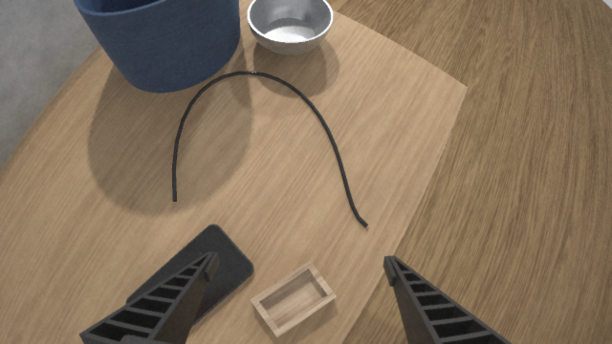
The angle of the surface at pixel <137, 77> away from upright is 3 deg.
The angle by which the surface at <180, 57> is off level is 88 deg.
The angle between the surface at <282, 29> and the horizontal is 0 deg.
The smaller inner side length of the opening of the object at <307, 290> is 3.6 cm.
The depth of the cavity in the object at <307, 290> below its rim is 1.2 cm.
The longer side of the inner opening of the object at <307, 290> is 6.4 cm.
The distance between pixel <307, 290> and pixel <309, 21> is 38.6 cm.
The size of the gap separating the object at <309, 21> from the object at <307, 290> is 26.5 cm.
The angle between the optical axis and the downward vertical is 20 deg.
